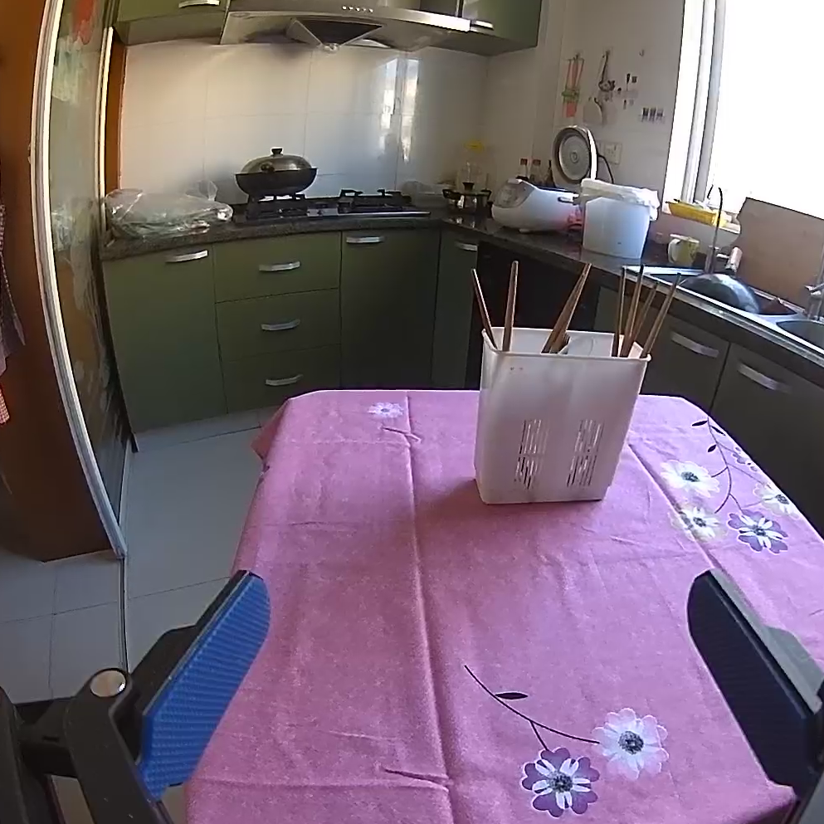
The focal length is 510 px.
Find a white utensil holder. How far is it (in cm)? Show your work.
Pixel: (553, 414)
Endpoints: (478, 413), (629, 424)
Size in the image = sqrt((629 - 478)^2 + (424 - 413)^2) = 151 px
Physical size ≈ 14.0 cm
Distance from the camera = focal length * physical size / size in the image = 510 * 14.0 / 151 = 47.3 cm
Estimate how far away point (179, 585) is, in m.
1.17
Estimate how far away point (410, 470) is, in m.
0.52
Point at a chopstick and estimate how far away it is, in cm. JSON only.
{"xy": [558, 335], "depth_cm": 45.8}
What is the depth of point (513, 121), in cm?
203.2
